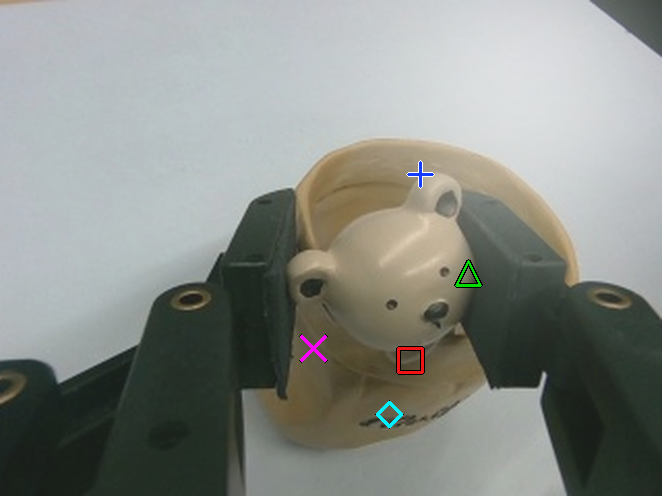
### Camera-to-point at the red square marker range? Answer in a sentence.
It's 0.100 m away.

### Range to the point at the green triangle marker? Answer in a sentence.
It's about 0.091 m away.

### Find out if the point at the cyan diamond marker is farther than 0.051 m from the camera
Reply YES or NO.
YES

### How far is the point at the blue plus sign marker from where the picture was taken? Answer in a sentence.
The depth is 0.139 m.

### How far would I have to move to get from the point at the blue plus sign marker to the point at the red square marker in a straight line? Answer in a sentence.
I'd say 0.063 m.

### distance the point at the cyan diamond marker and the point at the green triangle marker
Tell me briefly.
Around 0.048 m.

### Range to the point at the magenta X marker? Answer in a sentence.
That's 0.105 m.

